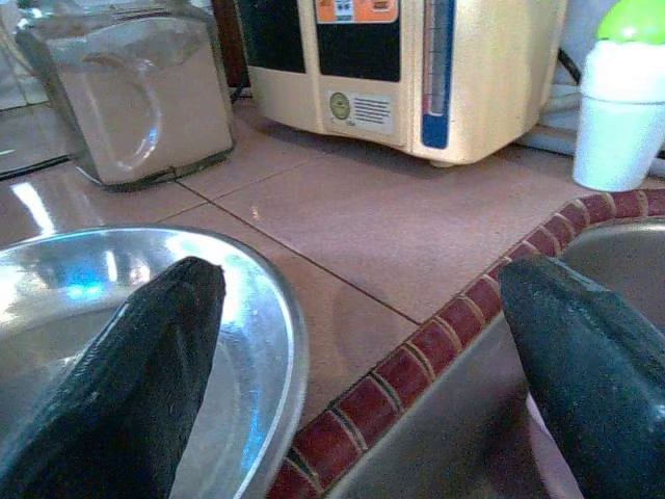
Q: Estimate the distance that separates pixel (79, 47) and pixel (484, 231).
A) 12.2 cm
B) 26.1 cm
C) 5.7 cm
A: B) 26.1 cm
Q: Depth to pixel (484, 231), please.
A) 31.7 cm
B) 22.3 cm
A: B) 22.3 cm
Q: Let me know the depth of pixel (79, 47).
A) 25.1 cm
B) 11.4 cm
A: A) 25.1 cm
